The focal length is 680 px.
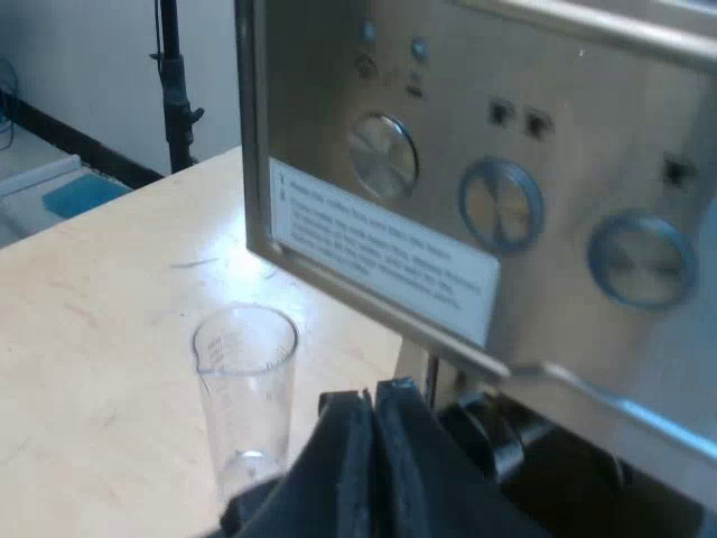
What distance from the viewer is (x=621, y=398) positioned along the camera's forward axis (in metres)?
0.15

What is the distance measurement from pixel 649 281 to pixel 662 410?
2.9 cm

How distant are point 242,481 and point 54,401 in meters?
0.15

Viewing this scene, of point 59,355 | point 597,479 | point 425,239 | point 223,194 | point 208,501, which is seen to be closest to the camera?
point 425,239

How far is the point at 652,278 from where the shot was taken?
132mm

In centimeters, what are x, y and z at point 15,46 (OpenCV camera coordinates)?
(-96.3, -64.1, 187.8)

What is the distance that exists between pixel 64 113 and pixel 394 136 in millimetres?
1974

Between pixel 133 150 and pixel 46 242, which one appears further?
pixel 133 150

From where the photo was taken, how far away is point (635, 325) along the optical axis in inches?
5.44

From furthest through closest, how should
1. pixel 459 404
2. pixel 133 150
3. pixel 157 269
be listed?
pixel 133 150
pixel 157 269
pixel 459 404

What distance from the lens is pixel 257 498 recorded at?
16.9 cm

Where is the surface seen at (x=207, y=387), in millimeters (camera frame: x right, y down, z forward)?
(-79, 52, 338)

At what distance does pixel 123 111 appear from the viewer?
1718mm

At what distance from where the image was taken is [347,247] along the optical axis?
0.18m

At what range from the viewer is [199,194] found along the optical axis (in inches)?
25.78

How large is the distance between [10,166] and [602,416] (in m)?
1.98

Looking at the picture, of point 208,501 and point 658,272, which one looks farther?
point 208,501

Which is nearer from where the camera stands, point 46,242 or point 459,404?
point 459,404

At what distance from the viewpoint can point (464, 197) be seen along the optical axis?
0.492 feet

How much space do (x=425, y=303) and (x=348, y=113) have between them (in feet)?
0.16

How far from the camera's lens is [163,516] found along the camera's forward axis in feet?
1.26

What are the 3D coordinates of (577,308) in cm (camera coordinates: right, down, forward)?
(4.4, 0.6, 14.4)

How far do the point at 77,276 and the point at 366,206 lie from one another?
437 millimetres
